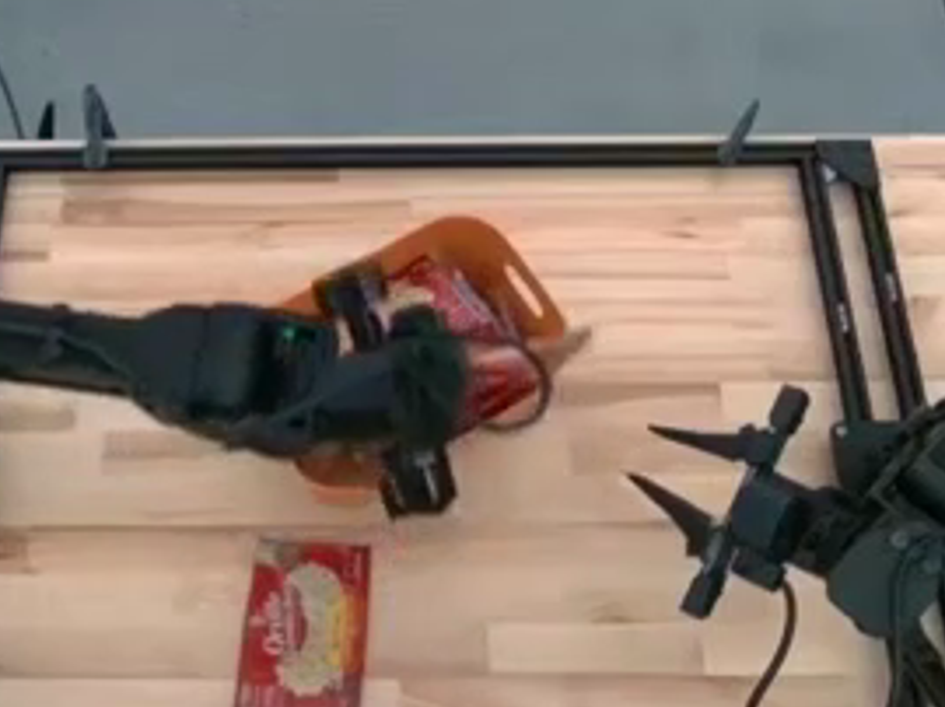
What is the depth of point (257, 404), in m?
0.650
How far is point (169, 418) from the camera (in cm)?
65.3
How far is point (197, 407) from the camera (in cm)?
63.3
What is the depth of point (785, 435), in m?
0.786
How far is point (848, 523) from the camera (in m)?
0.780
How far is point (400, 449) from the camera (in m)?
0.781
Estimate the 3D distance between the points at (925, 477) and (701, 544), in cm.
15.9
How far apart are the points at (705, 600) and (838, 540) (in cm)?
10.1
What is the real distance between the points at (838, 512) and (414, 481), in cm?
30.1
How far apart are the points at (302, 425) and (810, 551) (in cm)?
38.0
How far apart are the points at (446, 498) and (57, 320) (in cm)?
28.6
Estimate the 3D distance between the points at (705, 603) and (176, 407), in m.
0.414
